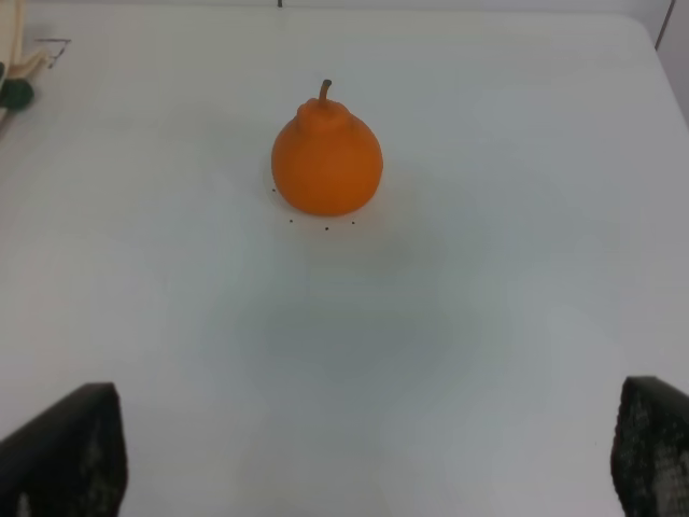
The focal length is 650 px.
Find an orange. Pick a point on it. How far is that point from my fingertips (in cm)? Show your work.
Where the fingertips would meet: pixel (360, 422), depth ≈ 12.0 cm
Orange: pixel (326, 162), depth ≈ 47.0 cm
Ahead = object depth - fingertip depth = 47.0 - 12.0 = 35.0 cm
Right of the fingertips ≈ -1.7 cm
Down from the fingertips ≈ -10.0 cm
Total distance = √(ahead² + right² + down²) = √(35.0² + (-1.7)² + (-10.0)²) = 36.4 cm
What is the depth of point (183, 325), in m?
0.437
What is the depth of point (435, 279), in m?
0.466
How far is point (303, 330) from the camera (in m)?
0.436
